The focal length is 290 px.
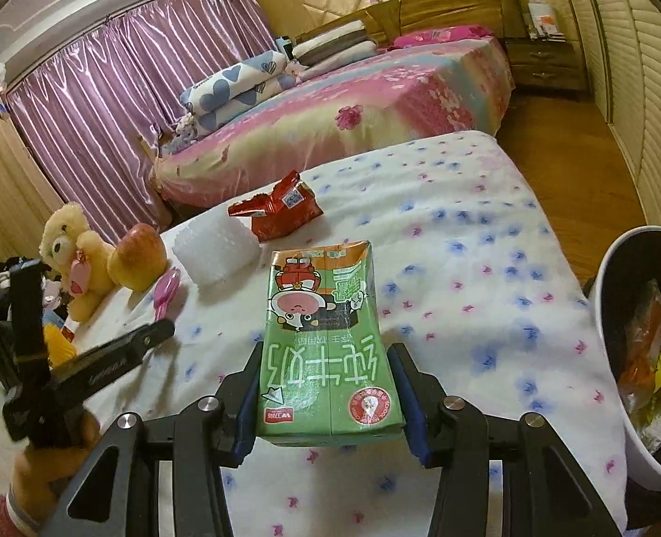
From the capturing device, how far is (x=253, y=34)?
233.0 cm

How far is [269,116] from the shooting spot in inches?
34.14

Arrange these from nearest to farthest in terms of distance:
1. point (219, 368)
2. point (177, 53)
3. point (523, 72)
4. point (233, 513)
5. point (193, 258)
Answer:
point (233, 513) → point (219, 368) → point (193, 258) → point (523, 72) → point (177, 53)

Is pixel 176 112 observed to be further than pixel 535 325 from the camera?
Yes

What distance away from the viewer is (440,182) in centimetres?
23.3

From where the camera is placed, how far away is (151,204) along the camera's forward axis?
2.057 m

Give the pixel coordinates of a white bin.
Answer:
(639, 449)

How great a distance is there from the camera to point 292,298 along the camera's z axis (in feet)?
0.372

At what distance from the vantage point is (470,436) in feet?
0.198

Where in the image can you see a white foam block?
(215, 249)

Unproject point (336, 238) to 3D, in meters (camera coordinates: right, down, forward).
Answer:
(0.005, -0.025, 0.238)

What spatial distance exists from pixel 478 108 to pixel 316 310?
0.971 metres

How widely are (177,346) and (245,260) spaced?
0.104 meters

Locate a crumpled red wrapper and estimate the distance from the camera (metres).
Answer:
(276, 211), 0.241 metres

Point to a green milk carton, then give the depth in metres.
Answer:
[322,351], 0.096 metres

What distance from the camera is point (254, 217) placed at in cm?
26.6

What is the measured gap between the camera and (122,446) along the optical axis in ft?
0.163

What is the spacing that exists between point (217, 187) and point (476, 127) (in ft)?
3.185

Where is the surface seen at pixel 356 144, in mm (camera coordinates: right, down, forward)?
(55, -260, 564)

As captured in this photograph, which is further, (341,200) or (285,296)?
(341,200)

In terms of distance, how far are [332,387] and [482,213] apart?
0.167m
